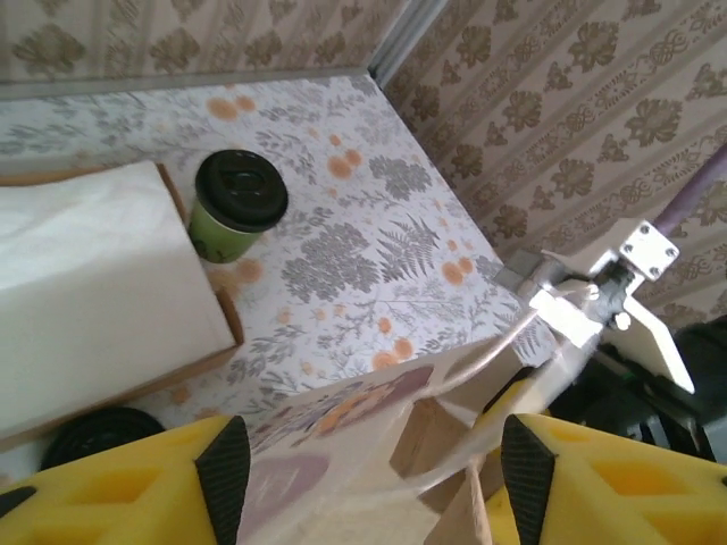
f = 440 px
**can you tell me if the black lid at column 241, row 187 is down or up from the cardboard box at column 216, row 360 in the picture?**
up

**Should the cardboard box at column 216, row 360 be moved right in order to line up with the stationary gripper? Answer yes or no.**
Yes

**gripper close to the black lid: should it move right or left to back off?**
right

